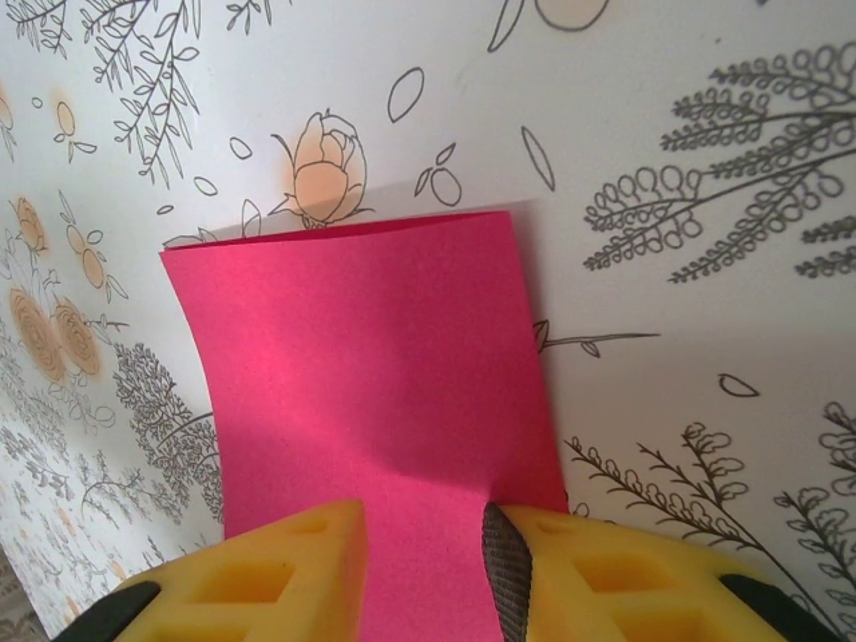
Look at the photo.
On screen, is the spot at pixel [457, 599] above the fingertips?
No

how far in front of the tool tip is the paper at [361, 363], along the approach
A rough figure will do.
1 centimeter

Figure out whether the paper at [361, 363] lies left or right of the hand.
Left

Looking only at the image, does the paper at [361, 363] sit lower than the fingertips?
No

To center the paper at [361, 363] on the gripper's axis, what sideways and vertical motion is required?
Left 1.4 cm and up 2.6 cm

